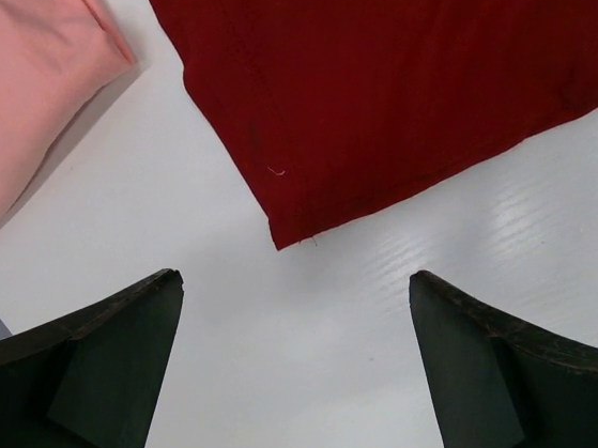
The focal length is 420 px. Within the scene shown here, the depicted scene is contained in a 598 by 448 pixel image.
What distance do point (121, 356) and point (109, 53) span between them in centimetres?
16.7

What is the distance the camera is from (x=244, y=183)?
9.12 inches

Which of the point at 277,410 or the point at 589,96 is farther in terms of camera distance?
the point at 277,410

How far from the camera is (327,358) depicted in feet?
0.81

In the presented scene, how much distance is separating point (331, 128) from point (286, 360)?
0.14 metres

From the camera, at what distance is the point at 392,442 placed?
25.1 centimetres

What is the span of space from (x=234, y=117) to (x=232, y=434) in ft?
0.72

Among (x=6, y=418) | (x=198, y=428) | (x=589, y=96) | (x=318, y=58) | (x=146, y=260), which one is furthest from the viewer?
(x=198, y=428)

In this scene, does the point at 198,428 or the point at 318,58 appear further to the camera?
the point at 198,428

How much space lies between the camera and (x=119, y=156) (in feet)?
0.83

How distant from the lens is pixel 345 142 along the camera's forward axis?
20.5cm

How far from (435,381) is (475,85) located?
126 mm

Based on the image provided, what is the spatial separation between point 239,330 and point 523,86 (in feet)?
0.67

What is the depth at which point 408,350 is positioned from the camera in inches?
9.02

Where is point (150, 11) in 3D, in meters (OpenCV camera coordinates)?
(-0.077, -0.111, 0.220)

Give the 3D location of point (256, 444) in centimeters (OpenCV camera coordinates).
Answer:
(-3.0, 15.4, 29.0)

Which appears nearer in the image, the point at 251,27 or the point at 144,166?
the point at 251,27

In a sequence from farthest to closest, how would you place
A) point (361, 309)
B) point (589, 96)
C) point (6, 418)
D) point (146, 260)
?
point (146, 260)
point (361, 309)
point (589, 96)
point (6, 418)

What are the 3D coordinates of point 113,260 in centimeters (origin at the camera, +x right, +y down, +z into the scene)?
(-12.3, 2.4, 28.1)

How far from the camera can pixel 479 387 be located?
0.09 m

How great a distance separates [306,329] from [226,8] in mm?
177

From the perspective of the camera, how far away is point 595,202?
177mm

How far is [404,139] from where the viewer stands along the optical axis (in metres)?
0.19
